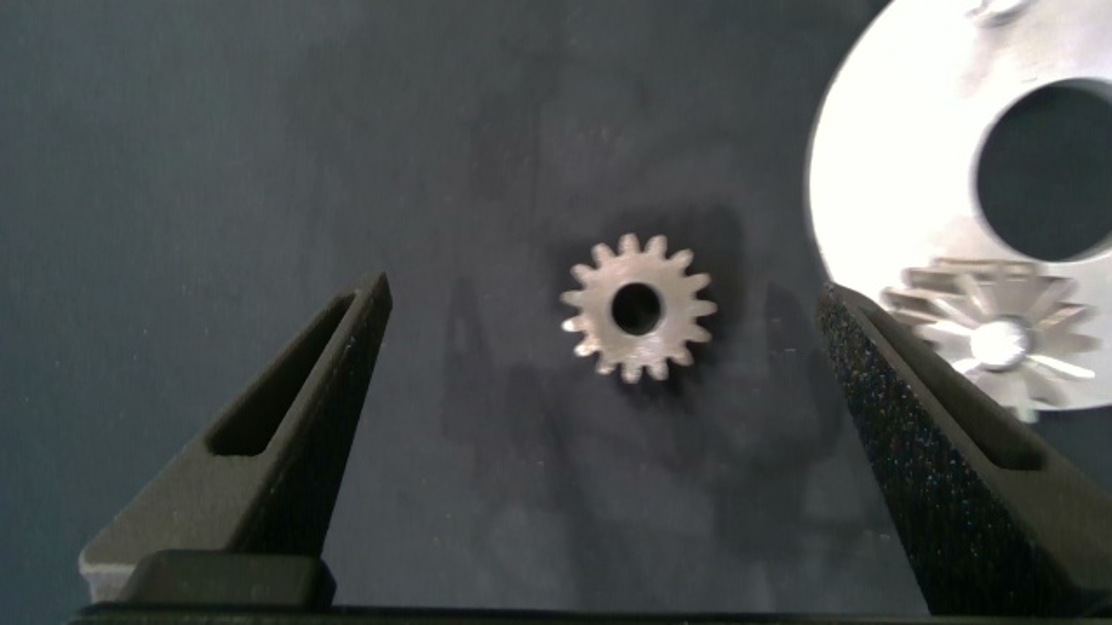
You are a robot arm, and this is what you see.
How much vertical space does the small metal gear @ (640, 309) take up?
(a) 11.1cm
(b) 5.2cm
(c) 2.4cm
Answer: c
